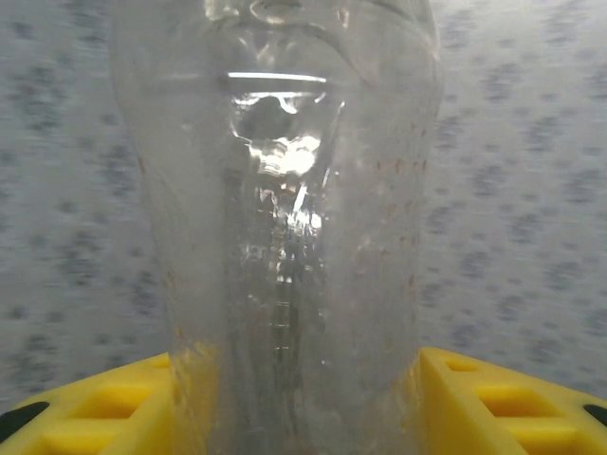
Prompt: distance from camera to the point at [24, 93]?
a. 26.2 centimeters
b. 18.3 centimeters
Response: a

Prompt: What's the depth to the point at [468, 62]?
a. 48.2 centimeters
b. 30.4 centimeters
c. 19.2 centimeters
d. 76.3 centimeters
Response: a

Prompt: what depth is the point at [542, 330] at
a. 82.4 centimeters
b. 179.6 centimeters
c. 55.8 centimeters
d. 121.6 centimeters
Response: c

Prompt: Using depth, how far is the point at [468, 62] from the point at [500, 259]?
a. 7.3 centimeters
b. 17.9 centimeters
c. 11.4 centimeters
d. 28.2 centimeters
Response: d

